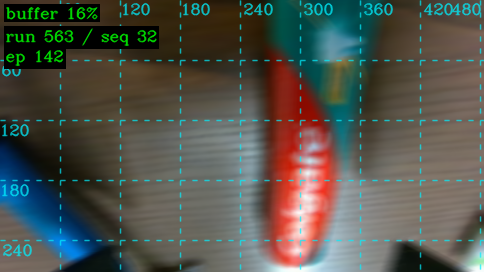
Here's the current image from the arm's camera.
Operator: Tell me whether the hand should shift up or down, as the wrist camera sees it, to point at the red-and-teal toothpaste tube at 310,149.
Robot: up
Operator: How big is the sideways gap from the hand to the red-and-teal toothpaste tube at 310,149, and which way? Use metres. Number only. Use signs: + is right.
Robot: 0.017
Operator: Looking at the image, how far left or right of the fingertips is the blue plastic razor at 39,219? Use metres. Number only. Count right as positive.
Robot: -0.068
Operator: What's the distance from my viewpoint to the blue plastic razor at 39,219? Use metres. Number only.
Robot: 0.091
